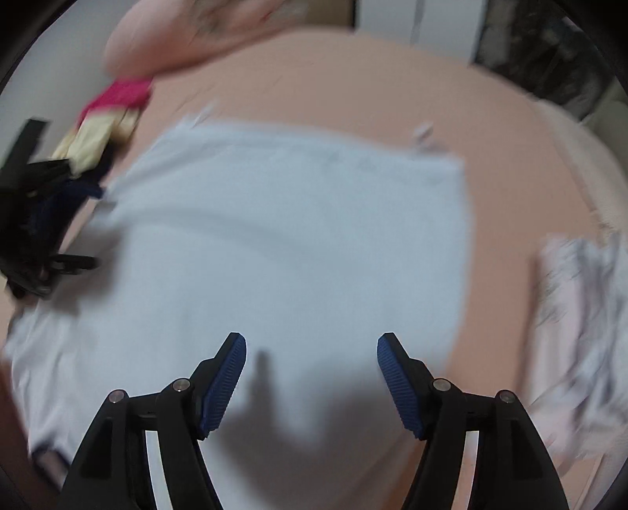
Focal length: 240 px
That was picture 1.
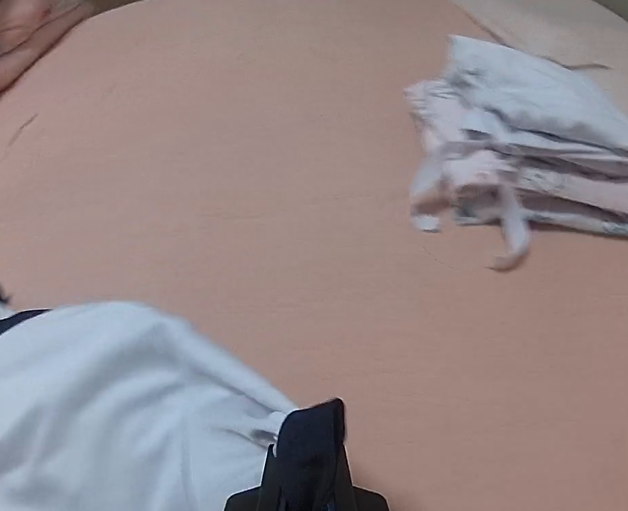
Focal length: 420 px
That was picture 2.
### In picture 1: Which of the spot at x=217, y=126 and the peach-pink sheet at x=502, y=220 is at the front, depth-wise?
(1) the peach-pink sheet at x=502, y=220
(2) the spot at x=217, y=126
1

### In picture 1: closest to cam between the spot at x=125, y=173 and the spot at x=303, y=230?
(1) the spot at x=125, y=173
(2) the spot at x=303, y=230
2

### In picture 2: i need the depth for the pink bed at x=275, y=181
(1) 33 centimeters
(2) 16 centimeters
1

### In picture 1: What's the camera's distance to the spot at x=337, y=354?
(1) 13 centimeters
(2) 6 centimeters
1

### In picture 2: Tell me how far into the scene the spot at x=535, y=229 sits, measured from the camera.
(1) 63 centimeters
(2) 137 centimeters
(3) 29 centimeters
3

